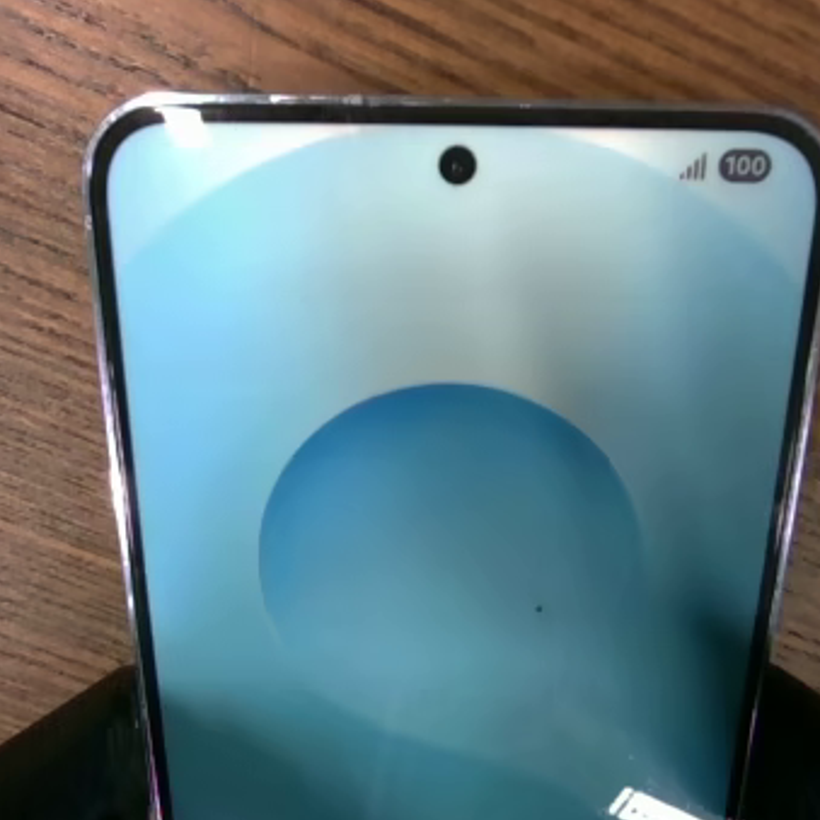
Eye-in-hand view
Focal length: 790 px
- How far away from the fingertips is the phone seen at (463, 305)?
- ~5.1 centimetres
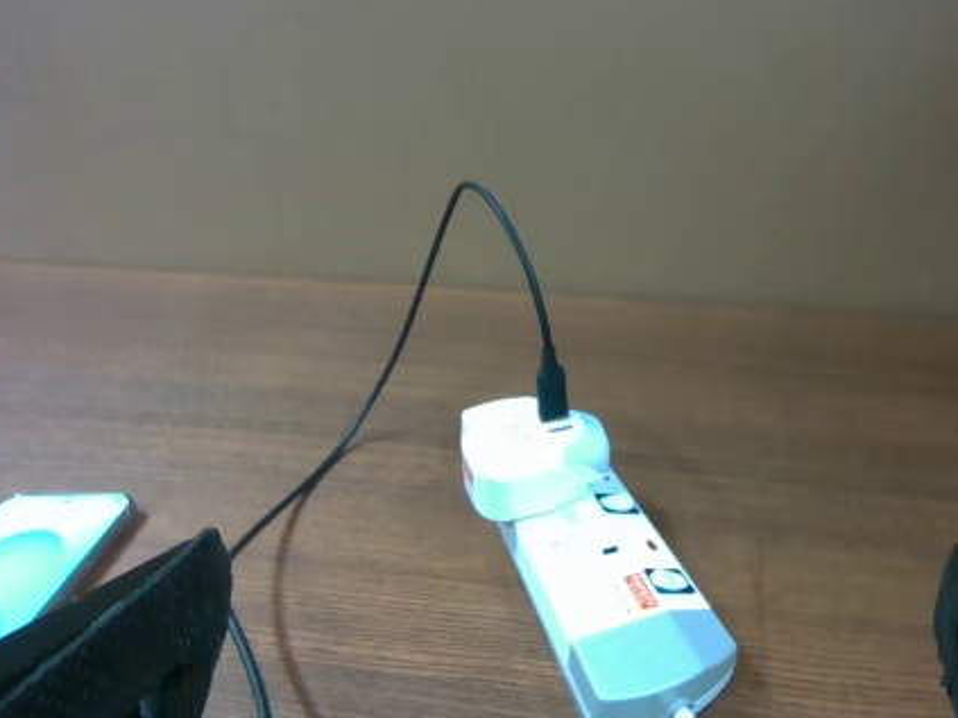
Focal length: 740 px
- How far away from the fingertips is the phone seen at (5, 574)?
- ~35.7 centimetres
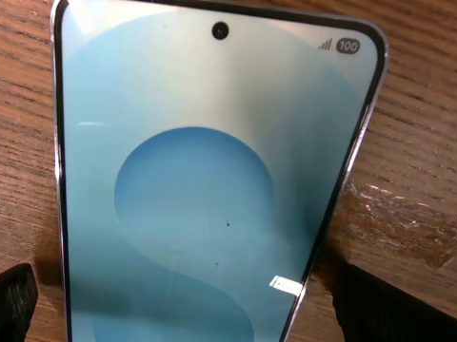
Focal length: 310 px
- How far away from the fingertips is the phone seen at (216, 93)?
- ~5.7 centimetres
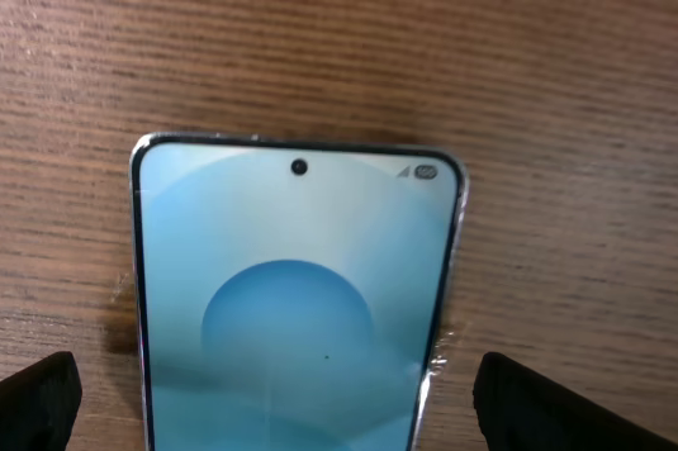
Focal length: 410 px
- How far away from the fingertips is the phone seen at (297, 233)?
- ~3.3 centimetres
